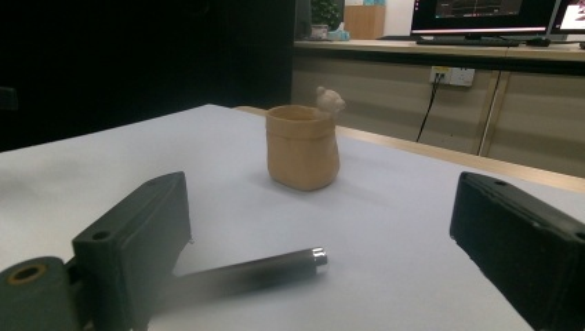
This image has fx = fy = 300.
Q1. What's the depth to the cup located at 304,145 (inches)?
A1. About 12.0 in from the camera.

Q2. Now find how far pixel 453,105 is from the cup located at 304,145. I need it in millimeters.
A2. About 1304 mm, straight-line.

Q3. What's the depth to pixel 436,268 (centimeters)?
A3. It's about 22.1 cm away.

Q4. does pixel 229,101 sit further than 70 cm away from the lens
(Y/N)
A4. Y

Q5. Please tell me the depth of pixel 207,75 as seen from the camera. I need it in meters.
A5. Roughly 1.436 m.

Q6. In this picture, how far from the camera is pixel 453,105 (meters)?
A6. I'd say 1.357 m.

